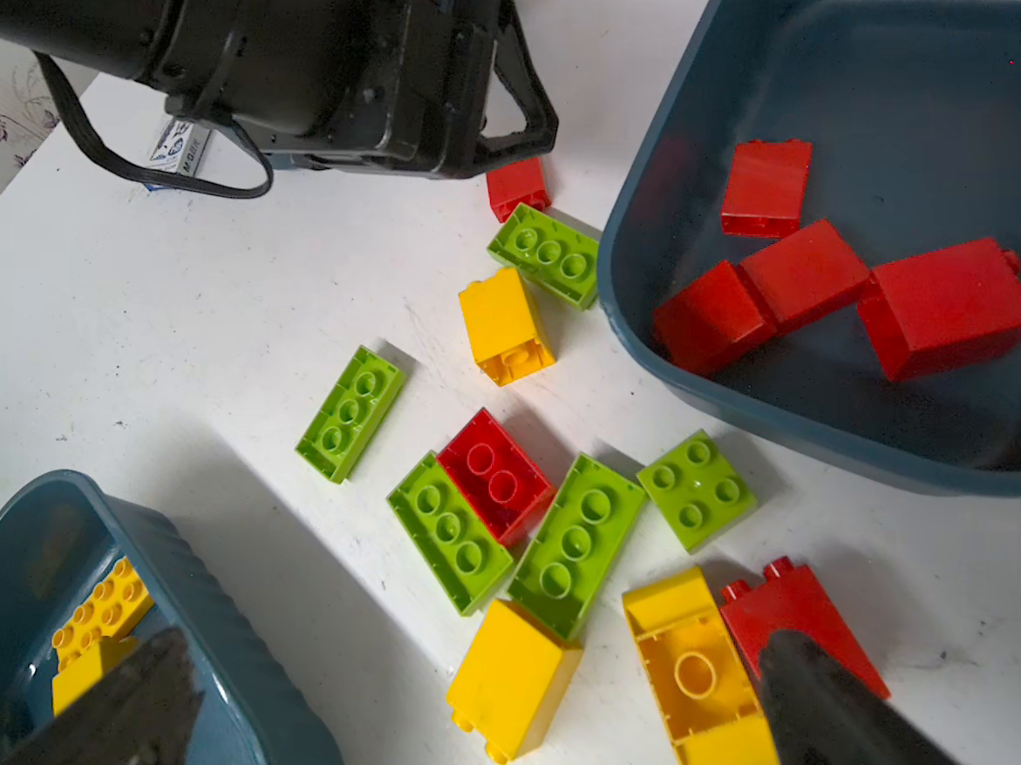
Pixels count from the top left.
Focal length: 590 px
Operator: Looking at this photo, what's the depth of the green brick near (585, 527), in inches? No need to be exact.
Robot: 10 in.
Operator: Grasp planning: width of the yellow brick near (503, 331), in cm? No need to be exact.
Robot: 3 cm.
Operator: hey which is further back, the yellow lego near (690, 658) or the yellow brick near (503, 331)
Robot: The yellow brick.
